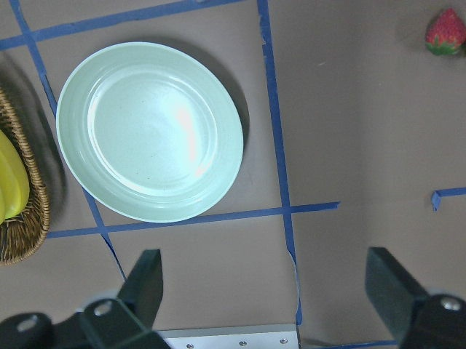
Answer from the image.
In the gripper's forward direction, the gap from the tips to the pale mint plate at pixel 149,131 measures 22.2 centimeters.
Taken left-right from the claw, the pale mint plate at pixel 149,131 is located 11.3 centimeters to the left.
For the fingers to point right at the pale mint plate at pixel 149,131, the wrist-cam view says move up.
